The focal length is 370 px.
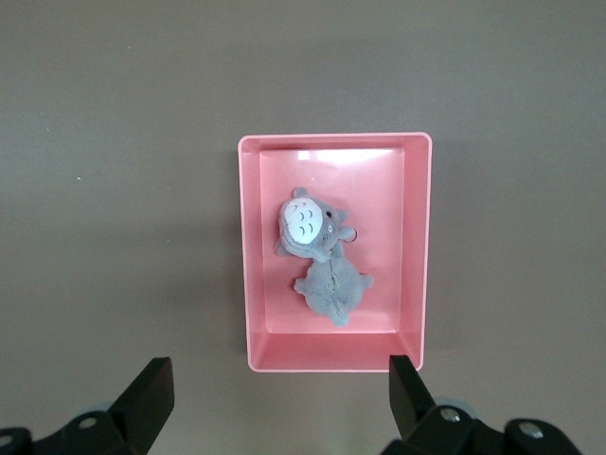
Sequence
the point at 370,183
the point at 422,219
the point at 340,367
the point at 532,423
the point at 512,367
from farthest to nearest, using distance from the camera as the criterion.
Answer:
the point at 512,367 → the point at 370,183 → the point at 340,367 → the point at 422,219 → the point at 532,423

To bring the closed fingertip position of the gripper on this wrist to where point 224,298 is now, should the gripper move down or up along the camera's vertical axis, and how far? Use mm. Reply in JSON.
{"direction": "down", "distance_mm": 52}

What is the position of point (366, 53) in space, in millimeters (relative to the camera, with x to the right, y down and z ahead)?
(89, -252, 523)

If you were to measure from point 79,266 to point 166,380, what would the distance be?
55.1 cm

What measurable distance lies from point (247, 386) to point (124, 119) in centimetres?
47.1

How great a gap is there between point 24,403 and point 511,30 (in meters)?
0.99

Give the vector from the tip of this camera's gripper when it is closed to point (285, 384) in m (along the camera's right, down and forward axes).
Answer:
(-0.022, 0.202, 0.451)

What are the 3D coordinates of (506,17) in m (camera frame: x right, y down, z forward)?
(0.281, -0.296, 0.507)

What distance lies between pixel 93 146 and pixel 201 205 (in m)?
0.19

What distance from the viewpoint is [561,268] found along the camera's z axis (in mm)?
564

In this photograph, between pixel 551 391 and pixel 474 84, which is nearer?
pixel 474 84

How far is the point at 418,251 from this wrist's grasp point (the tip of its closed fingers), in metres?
0.37

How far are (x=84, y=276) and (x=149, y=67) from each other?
0.35 meters

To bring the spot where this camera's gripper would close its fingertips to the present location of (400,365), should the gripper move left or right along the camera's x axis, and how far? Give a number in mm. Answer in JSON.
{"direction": "right", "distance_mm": 46}

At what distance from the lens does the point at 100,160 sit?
1.852 feet

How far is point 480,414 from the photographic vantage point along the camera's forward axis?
0.61 metres

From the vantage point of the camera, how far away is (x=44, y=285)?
603mm

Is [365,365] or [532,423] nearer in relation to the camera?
[532,423]

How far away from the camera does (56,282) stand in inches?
23.66

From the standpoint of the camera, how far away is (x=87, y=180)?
57.0 cm

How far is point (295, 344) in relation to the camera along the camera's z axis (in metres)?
0.57

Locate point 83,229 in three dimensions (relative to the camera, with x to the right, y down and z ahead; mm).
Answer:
(-355, 1, 584)

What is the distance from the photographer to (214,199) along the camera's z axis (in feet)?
1.86

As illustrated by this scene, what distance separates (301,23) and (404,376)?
524 millimetres

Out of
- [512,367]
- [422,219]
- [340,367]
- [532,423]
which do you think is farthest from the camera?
[512,367]

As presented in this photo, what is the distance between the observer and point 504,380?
1.966 ft
